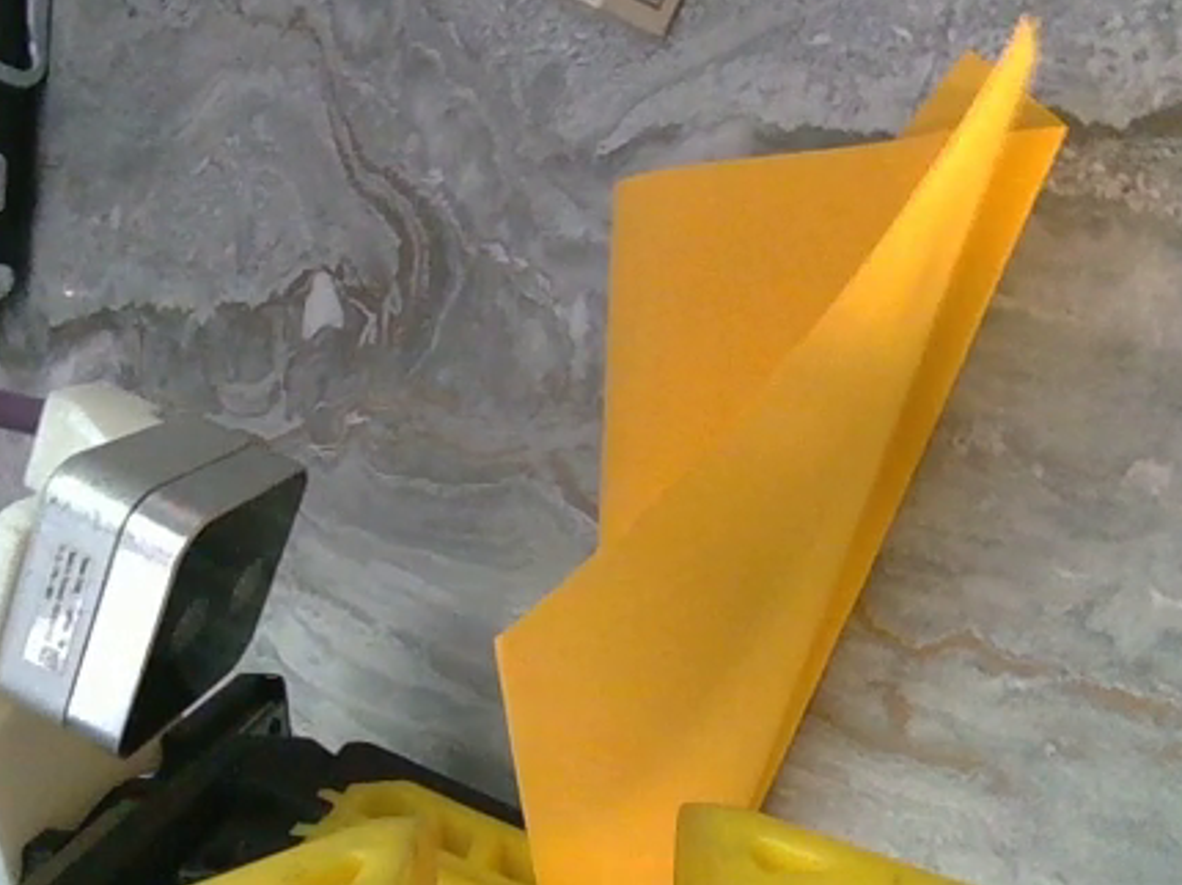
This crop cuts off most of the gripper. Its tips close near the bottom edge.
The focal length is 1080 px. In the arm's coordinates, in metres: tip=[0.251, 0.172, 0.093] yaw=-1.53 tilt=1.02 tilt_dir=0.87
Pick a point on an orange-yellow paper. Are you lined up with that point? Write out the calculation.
Orange-yellow paper: at (795, 292)
Spot straight below the gripper: (1006, 780)
Gap right in the picture ≈ -0.023 m
Gap up in the picture ≈ 0.073 m
Picture right, in the arm's axes = (cos(yaw), sin(yaw)) = (cos(-1.53), sin(-1.53)) = (0.041, -0.999)
Picture up, in the arm's axes = (-sin(yaw), cos(yaw)) = (0.999, 0.041)
Move = gap right · picture right + gap up · picture up = -0.023 · (0.041, -0.999) + 0.073 · (0.999, 0.041) = (0.072, 0.026) m
New position = tip + move = (0.251, 0.172) + (0.072, 0.026) = (0.323, 0.198) m
Length of the move = √(0.072² + 0.026²) = 0.077 m
Lined up (within 0.02 m)? 0.077 ≥ 0.02, so no
